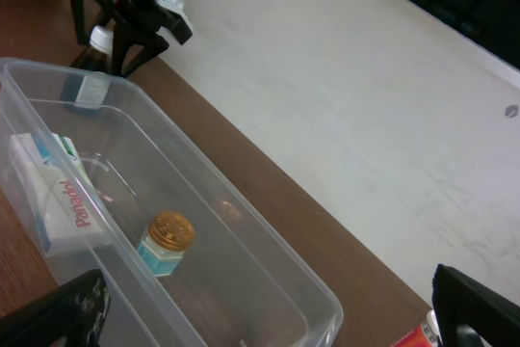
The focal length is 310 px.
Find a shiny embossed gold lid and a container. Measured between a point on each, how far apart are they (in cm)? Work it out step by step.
Shiny embossed gold lid: at (170, 227), depth ≈ 27.8 cm
Container: at (241, 297), depth ≈ 30.1 cm
Gap across the image ≈ 9.4 cm
Depth gap = 30.1 - 27.8 = 2.3 cm
Distance = sqrt(gap across the image^2 + depth gap^2) = sqrt(9.4^2 + 2.3^2) = 9.7 cm
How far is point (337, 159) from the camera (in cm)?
62.8
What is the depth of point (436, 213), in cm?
56.2
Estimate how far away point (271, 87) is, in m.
0.673
